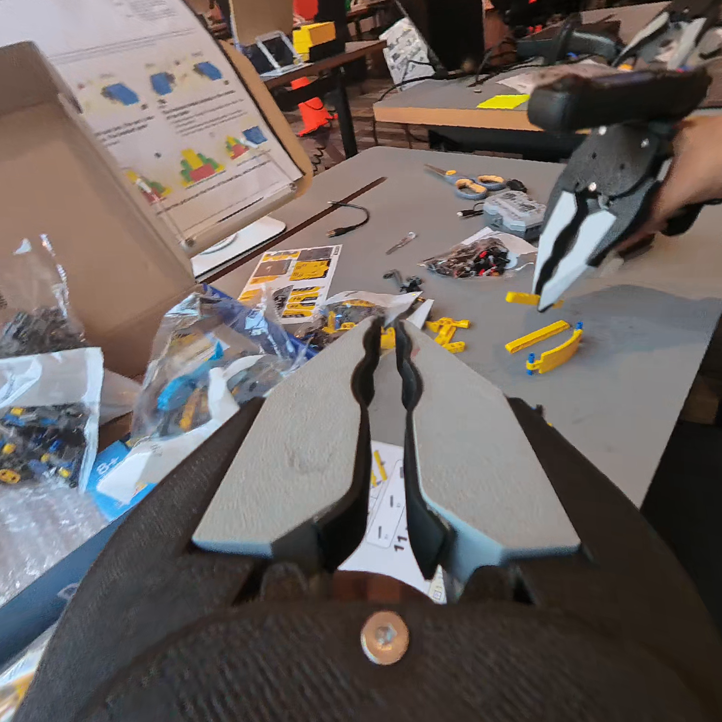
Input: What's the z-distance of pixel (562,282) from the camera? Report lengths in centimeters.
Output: 33.9 cm
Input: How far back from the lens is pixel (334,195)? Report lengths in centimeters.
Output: 76.9 cm
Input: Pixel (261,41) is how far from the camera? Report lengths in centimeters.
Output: 181.6 cm
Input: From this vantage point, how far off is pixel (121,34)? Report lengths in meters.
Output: 0.531 m
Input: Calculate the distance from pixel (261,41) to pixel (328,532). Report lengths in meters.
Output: 2.316 m
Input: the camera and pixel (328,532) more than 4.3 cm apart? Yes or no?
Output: yes
